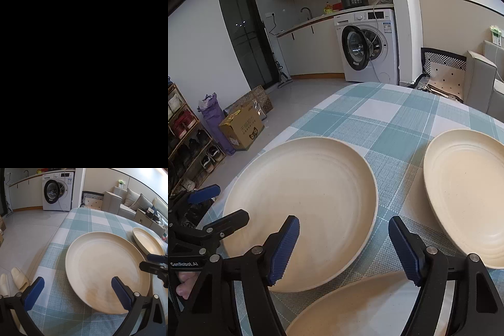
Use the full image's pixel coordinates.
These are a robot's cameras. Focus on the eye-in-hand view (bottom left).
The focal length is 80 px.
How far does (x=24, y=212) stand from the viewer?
1.39m

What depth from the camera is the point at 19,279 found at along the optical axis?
1.496ft

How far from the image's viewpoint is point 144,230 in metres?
0.31

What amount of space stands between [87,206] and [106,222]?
1787mm

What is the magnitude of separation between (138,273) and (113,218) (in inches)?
12.60

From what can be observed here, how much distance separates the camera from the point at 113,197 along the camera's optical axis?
98.0 centimetres

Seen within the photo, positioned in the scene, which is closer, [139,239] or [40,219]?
[139,239]

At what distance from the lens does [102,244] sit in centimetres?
21.4

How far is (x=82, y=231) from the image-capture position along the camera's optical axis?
248 millimetres

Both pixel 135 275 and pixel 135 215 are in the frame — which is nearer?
pixel 135 275

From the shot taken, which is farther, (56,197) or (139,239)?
(56,197)

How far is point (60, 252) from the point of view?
0.18 m

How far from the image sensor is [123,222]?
0.38 meters

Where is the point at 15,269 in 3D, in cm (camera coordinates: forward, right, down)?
(50.6, -59.4, 15.3)

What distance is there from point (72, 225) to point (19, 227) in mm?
1299

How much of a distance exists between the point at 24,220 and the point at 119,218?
61.14 inches

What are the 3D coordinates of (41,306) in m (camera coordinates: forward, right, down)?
(0.095, -0.067, 0.090)

